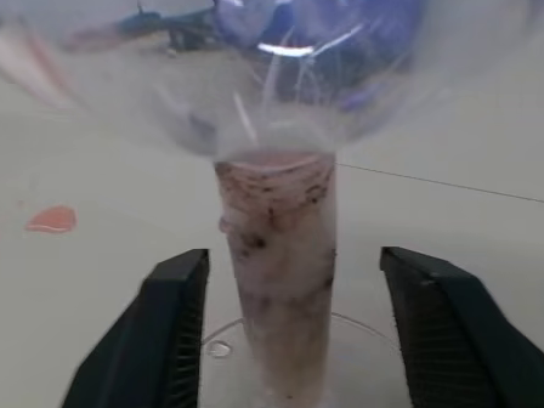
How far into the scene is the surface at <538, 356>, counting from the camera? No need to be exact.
roughly 7 cm
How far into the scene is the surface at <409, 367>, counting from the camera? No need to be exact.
roughly 9 cm
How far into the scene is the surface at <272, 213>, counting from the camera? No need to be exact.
roughly 8 cm
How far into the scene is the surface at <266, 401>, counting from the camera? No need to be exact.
roughly 12 cm
